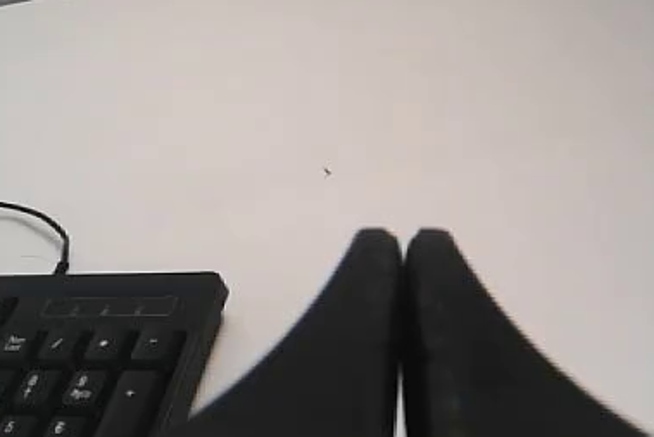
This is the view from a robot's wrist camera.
To point the jaws dead-on at the keyboard located at 16,380, how much should they move horizontally and vertically in the gripper's own frame?
A. left: 144 millimeters, then down: 143 millimeters
B. left: 144 millimeters, then up: 143 millimeters
C. right: 144 millimeters, then up: 143 millimeters
D. right: 144 millimeters, then down: 143 millimeters
Answer:
A
How far forward until the jaws are level with the keyboard located at 16,380?
A. 96 millimeters
B. 54 millimeters
C. 30 millimeters
D. 171 millimeters
Answer:
D
